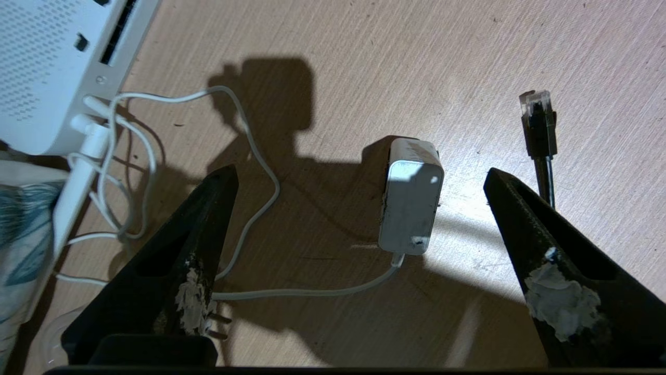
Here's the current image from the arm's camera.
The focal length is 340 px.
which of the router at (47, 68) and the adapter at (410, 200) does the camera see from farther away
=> router
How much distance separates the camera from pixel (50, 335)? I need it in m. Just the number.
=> 0.281
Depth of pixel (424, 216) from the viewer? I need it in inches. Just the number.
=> 6.9
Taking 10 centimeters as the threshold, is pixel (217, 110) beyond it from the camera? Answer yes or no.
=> yes
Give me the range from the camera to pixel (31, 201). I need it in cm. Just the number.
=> 23.7
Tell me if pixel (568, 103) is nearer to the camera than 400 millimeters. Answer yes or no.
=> yes
